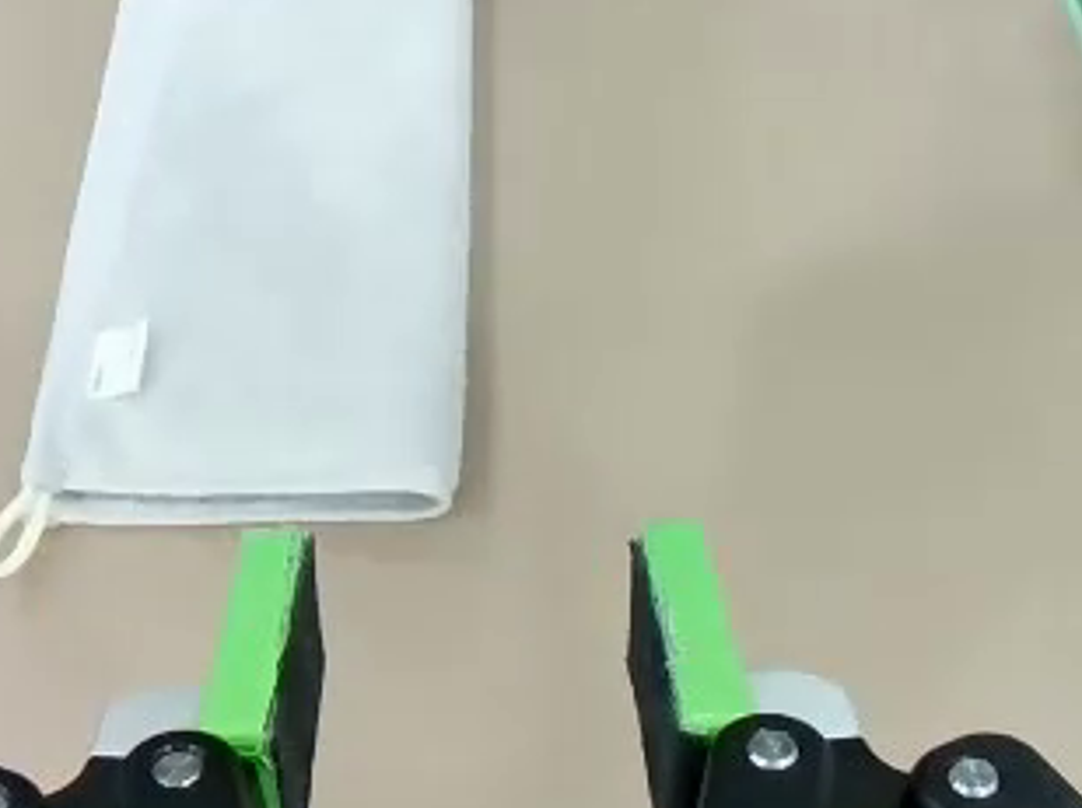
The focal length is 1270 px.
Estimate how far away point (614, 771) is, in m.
0.396
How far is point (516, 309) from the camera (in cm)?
50.1
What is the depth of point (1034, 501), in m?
0.443
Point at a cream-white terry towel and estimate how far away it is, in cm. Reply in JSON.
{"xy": [257, 327], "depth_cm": 49.9}
